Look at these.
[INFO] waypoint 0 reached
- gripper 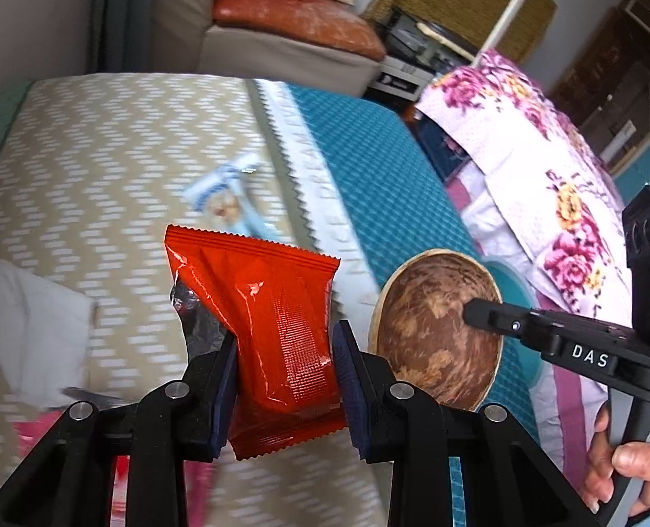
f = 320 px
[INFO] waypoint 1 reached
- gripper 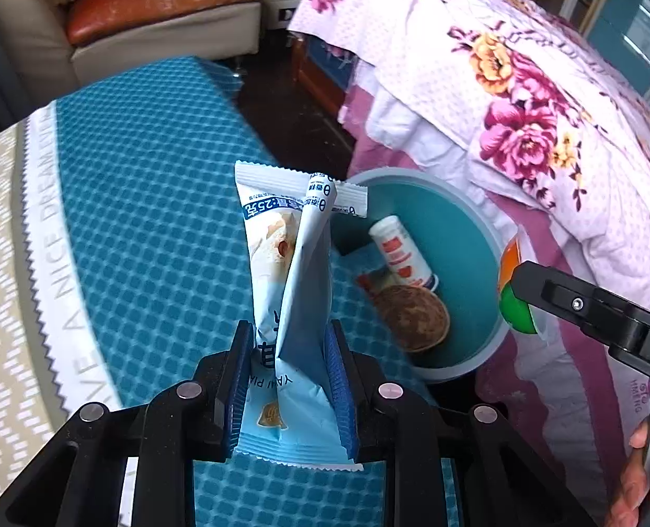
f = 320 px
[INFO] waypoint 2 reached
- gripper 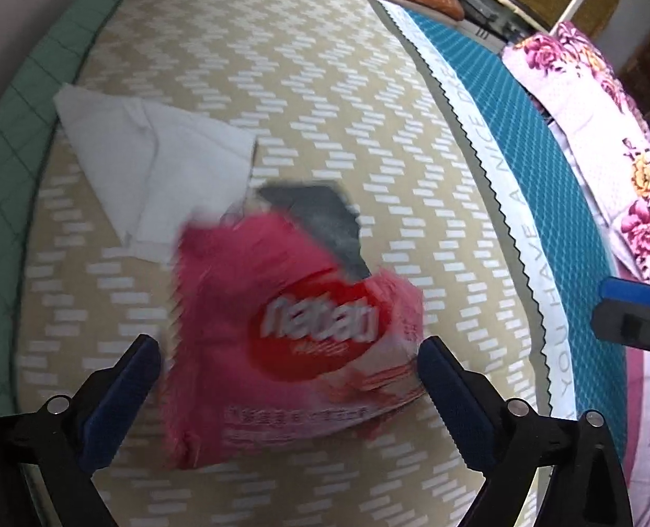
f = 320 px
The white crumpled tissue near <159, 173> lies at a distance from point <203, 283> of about 100 millimeters.
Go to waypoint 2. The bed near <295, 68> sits 197 millimeters from the camera.
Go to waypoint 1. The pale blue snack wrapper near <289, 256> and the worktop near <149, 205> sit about 169 millimeters from each other.
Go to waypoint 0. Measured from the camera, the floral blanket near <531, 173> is 568 millimeters away.
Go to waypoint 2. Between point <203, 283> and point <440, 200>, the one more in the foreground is point <203, 283>.
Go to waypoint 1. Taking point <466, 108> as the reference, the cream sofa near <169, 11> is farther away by 257 millimeters.
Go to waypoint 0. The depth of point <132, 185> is 222 millimeters.
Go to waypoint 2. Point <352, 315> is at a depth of 90 millimeters.
